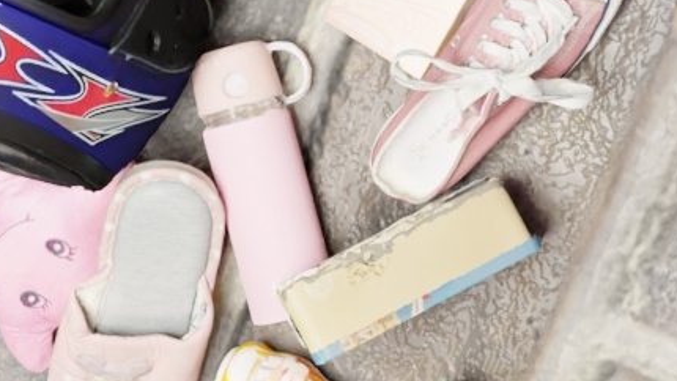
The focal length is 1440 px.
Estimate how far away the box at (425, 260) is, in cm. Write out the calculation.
Edges: (293, 328), (516, 209)
True size parallel to the image plane ≈ 16.9 cm
Size in the image = √((516 - 293)² + (328 - 209)²) = 253 px
Distance from the camera = focal length × true size / size in the image = 1440 × 16.9 / 253 = 96.2 cm
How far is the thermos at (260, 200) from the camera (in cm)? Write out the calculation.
Edges: (247, 40), (271, 325)
True size parallel to the image plane ≈ 20.6 cm
Size in the image = √((271 - 247)² + (325 - 40)²) = 286 px
Distance from the camera = focal length × true size / size in the image = 1440 × 20.6 / 286 = 103.7 cm
